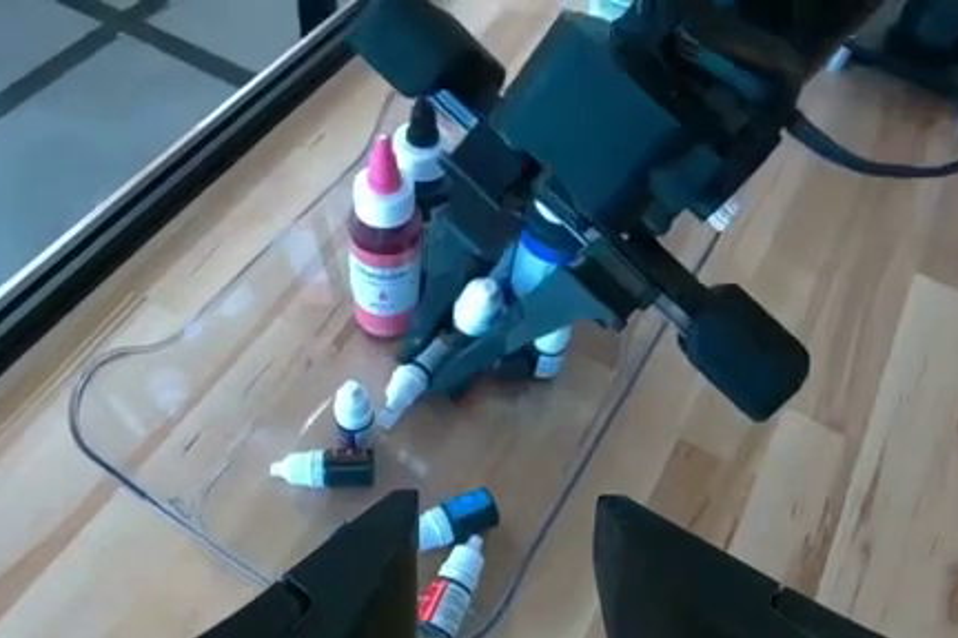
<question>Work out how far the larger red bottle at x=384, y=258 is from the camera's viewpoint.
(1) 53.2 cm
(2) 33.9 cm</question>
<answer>(2) 33.9 cm</answer>
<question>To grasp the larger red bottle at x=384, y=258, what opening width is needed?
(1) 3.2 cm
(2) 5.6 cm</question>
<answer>(1) 3.2 cm</answer>
